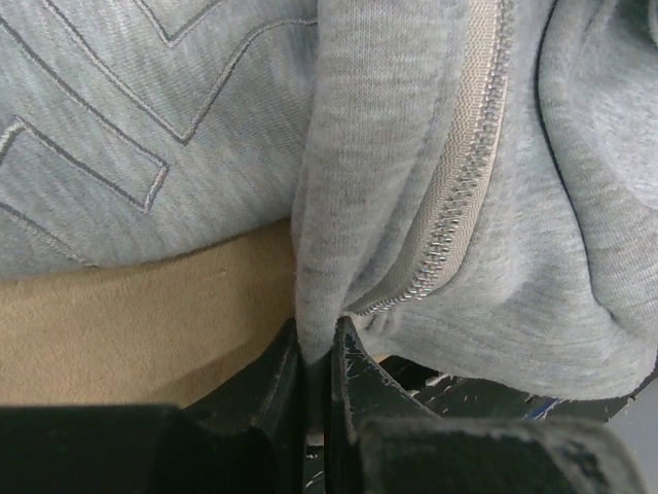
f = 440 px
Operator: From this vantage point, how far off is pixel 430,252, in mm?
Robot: Pixel 430,252 has a depth from the camera of 105 millimetres.
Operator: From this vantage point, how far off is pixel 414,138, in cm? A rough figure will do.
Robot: In this image, the depth of pixel 414,138 is roughly 9 centimetres.
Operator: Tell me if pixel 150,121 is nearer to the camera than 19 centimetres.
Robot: Yep
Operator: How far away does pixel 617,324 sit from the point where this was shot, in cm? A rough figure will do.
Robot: In this image, the depth of pixel 617,324 is roughly 14 centimetres.
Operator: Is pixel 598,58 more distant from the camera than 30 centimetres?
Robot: Nope
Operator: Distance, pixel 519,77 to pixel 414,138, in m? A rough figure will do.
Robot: The 3D distance between pixel 519,77 and pixel 414,138 comes to 0.06 metres.
